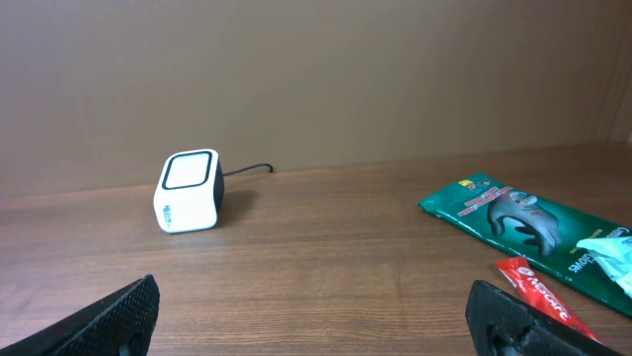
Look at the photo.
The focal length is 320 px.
Prompt: Check: the green pouch near (529, 226) lies to the left of the end effector?
Response: No.

Prompt: how far do the fingers have to go forward to get to the green pouch near (529, 226)
Response: Around 25.1 centimeters forward.

